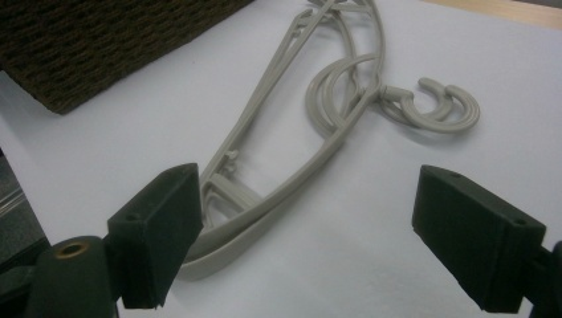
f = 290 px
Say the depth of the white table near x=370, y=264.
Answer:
about 19.0 centimetres
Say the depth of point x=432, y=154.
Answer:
about 23.6 centimetres
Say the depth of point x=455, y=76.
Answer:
about 28.9 centimetres
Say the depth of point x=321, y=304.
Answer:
about 18.0 centimetres
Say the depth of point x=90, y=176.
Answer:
about 27.1 centimetres
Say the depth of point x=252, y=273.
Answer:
about 19.6 centimetres
